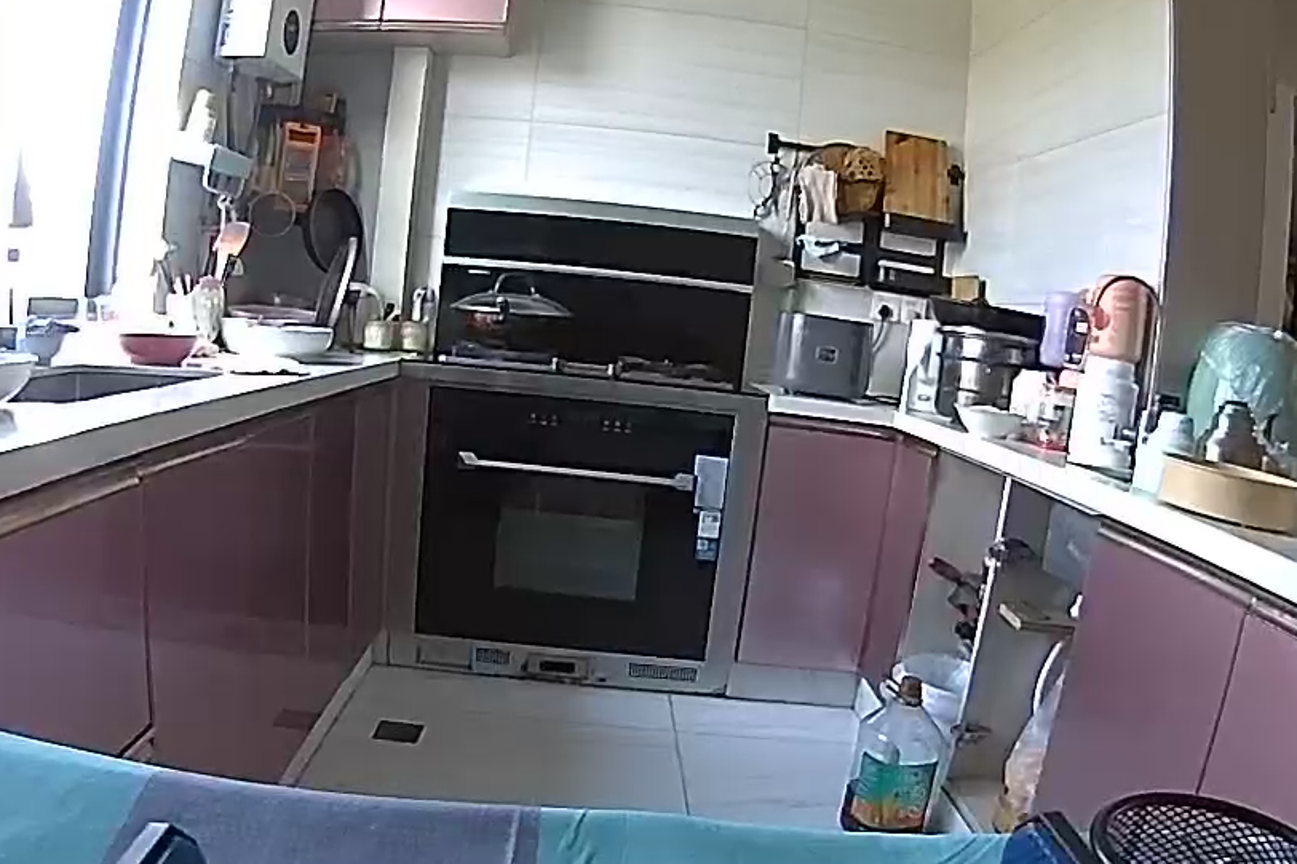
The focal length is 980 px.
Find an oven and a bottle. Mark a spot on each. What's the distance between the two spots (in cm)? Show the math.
Oven: pixel (579, 518), depth ≈ 253.6 cm
Bottle: pixel (898, 762), depth ≈ 183.3 cm
Gap in the image plane ≈ 81.0 cm
Depth gap = 253.6 - 183.3 = 70.3 cm
Straight-line distance = √(gap in the image plane² + depth gap²) = √(81.0² + 70.3²) = 107.3 cm
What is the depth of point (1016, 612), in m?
1.762
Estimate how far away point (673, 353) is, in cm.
279.8
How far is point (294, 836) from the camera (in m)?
0.378
